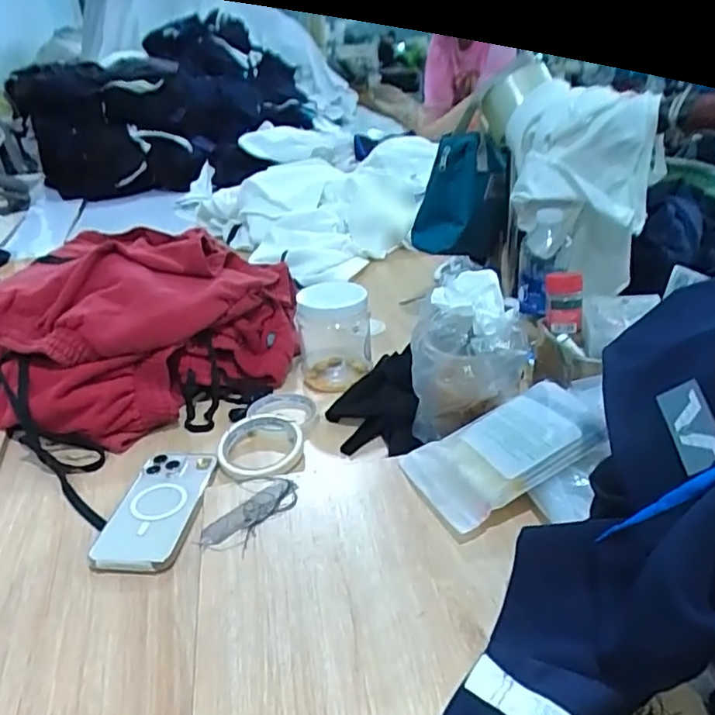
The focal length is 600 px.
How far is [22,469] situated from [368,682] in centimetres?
48.5

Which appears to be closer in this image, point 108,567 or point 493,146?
point 108,567

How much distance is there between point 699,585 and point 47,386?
66.4cm

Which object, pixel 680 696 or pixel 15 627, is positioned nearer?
pixel 680 696

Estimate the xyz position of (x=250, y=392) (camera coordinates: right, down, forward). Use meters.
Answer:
(-0.141, 0.046, 0.795)

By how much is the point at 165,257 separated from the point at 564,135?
0.539 metres

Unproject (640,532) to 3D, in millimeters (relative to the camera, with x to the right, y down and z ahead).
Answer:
(173, 107, 367)

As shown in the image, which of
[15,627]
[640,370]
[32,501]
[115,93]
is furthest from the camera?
[115,93]

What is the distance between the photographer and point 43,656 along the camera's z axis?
0.473 meters

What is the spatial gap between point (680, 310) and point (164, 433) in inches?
22.24

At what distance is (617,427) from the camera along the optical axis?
42.9 centimetres

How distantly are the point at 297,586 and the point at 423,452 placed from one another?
7.07 inches

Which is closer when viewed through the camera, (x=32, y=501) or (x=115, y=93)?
(x=32, y=501)

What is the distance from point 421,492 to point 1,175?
5.394 ft

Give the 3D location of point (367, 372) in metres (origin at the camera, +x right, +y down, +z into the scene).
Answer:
(0.013, 0.020, 0.812)

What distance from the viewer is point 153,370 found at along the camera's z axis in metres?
0.739

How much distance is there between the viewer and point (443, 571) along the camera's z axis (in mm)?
467

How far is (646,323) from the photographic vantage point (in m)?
0.459

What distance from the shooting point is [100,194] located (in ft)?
5.762

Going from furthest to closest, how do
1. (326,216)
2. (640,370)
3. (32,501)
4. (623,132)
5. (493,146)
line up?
1. (326,216)
2. (493,146)
3. (623,132)
4. (32,501)
5. (640,370)

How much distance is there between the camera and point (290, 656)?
409 millimetres

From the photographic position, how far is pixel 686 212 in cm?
88.1

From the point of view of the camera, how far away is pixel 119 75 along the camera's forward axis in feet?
5.584
